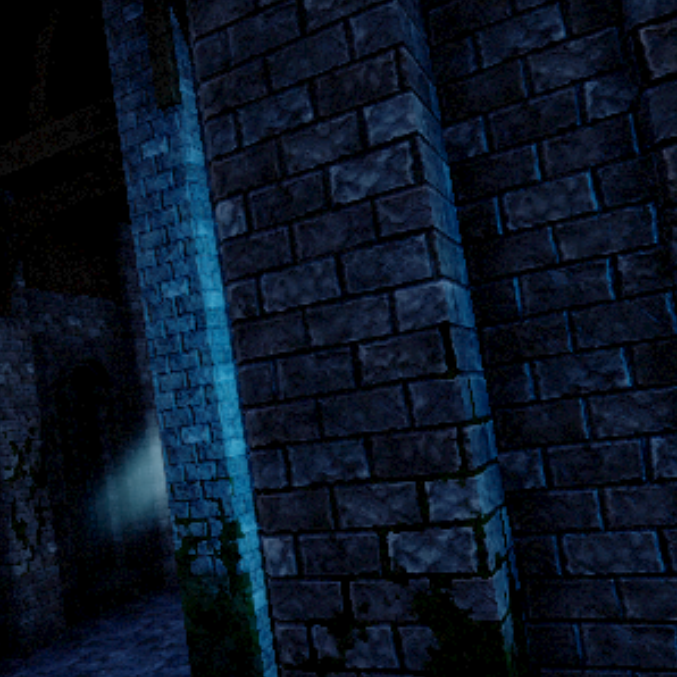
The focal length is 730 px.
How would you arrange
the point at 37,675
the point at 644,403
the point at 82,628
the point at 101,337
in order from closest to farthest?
1. the point at 644,403
2. the point at 37,675
3. the point at 82,628
4. the point at 101,337

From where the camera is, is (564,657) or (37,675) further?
(37,675)

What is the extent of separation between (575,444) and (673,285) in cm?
74

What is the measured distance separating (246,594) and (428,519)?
4406 millimetres

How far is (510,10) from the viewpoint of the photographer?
11.3ft

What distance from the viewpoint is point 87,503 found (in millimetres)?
13157

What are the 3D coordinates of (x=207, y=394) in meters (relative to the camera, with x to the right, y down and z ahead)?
(-1.32, 0.56, 7.04)

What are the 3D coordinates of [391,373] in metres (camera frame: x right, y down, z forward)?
(0.19, 0.15, 3.03)

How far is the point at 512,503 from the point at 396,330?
0.97 m

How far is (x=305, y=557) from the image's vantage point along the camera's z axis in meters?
3.13

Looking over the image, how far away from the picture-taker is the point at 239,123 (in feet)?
11.0

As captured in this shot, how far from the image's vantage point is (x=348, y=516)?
307 cm

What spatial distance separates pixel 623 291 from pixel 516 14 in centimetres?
131

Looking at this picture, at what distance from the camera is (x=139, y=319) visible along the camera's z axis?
1462 centimetres

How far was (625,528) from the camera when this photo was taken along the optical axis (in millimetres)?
3169

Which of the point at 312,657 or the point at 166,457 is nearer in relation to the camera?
the point at 312,657

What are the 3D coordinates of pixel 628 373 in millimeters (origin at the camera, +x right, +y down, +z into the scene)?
(1152, 155, 3194)

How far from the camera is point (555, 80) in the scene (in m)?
3.35

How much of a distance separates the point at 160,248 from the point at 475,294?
465cm

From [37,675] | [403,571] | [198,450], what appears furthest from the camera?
[37,675]

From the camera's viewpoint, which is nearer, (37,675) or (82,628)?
(37,675)

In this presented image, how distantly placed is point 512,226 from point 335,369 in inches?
40.3

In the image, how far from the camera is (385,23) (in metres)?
3.11
